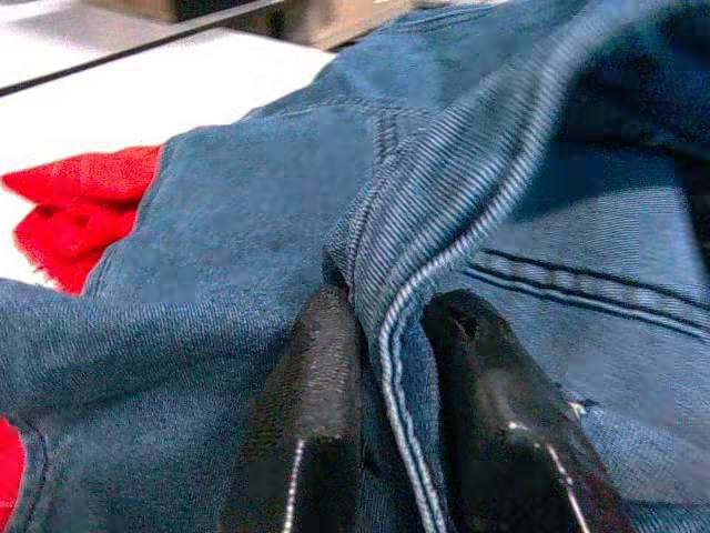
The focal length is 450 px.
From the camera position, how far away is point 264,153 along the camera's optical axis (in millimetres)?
162

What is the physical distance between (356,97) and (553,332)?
11.4 cm

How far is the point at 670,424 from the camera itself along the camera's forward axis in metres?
0.087

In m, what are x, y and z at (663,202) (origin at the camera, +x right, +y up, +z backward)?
(0.076, 0.017, -0.111)

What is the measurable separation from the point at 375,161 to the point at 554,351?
78 millimetres

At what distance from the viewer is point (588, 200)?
116 mm

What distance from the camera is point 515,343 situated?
0.071 meters

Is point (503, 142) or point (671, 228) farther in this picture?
point (671, 228)

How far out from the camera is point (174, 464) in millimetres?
95

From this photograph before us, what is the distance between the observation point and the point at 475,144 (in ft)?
0.248

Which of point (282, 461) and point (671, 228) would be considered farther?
point (671, 228)

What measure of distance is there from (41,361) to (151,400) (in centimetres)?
2.7

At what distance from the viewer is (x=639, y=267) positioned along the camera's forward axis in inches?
4.10

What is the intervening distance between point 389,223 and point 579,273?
0.182ft

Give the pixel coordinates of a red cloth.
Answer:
[77,205]

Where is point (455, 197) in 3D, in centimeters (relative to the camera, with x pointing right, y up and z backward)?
(1.6, 1.2, -7.4)

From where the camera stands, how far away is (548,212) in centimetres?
11.7
